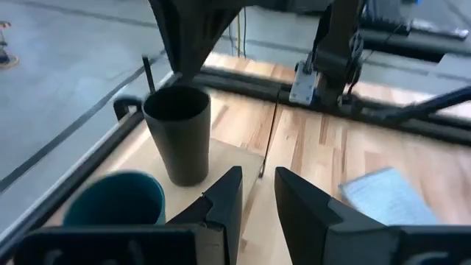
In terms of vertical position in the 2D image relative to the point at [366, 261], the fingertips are further up.
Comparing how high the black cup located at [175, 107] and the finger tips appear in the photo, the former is higher.
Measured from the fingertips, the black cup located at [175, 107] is 22.4 cm away.
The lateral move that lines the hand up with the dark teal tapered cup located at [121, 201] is 13.2 cm left.
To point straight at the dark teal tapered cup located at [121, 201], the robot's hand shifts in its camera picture down.
